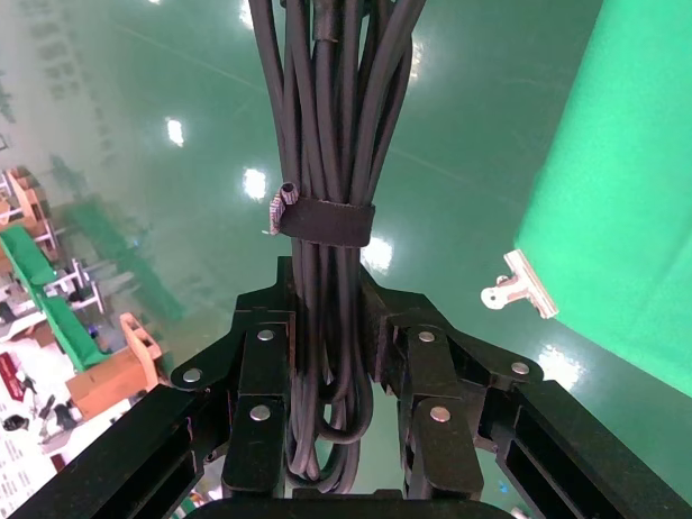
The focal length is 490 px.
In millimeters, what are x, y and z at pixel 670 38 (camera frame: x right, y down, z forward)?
(230, -158, 374)

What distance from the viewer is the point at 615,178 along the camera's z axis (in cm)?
44.5

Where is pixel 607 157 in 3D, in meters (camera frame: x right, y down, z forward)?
(0.222, -0.087, 0.441)

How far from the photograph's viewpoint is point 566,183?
1.566ft

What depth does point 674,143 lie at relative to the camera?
0.402m

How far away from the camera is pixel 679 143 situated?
1.312 feet

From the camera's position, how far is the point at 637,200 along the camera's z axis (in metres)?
0.440

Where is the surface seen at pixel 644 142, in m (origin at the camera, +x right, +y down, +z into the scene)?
(0.237, -0.094, 0.416)

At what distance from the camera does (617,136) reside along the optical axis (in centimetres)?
42.7

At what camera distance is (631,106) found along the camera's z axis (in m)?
0.410

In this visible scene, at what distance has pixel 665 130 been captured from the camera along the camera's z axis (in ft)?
1.319

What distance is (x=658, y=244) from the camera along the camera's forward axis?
0.444 m
